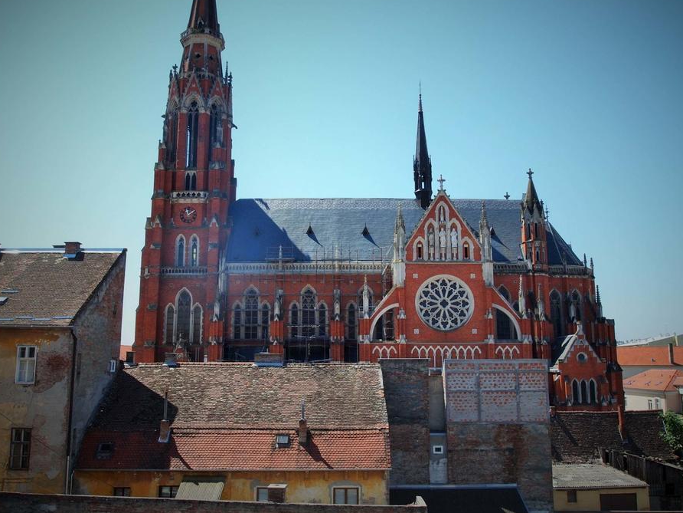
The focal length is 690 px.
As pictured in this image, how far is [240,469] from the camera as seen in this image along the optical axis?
2454cm

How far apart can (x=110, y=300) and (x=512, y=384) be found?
17721 mm

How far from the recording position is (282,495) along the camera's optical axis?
21770mm

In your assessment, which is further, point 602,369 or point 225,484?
point 602,369

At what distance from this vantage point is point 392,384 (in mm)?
30195

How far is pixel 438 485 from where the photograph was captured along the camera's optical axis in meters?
28.8

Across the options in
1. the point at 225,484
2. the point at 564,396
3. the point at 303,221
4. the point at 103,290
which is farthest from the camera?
the point at 303,221

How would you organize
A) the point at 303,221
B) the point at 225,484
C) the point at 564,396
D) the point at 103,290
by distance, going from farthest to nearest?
the point at 303,221 → the point at 564,396 → the point at 103,290 → the point at 225,484

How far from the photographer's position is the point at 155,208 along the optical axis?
5790 cm

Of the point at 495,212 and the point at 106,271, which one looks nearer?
the point at 106,271

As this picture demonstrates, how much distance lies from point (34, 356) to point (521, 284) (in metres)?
38.9

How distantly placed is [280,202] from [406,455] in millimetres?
38148

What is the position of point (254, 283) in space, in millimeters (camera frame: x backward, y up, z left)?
(-56349, -2174, 7056)

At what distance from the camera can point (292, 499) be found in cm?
2475

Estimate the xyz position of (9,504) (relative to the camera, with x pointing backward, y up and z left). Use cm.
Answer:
(-2014, -714, 958)

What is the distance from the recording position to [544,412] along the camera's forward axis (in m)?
29.9

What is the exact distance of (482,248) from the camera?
171ft

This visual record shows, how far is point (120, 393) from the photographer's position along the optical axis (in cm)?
2905

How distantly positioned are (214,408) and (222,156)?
35252 mm

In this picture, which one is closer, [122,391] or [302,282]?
[122,391]

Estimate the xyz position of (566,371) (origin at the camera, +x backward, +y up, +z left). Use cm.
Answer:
(-5117, -847, -1659)

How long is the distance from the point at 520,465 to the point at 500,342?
2217 cm

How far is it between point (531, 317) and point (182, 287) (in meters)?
28.0
